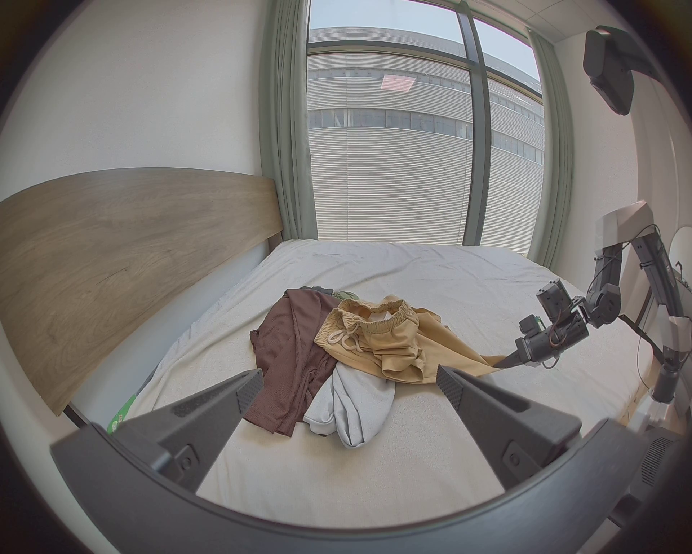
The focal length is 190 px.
the spot at (455,209) camera depth (m) = 1.414
the spot at (216,286) → the spot at (353,232) length (m) = 1.076
farther of the spot at (336,386) and the spot at (353,232) = spot at (353,232)
viewer distance to the spot at (442,190) (m) = 1.357
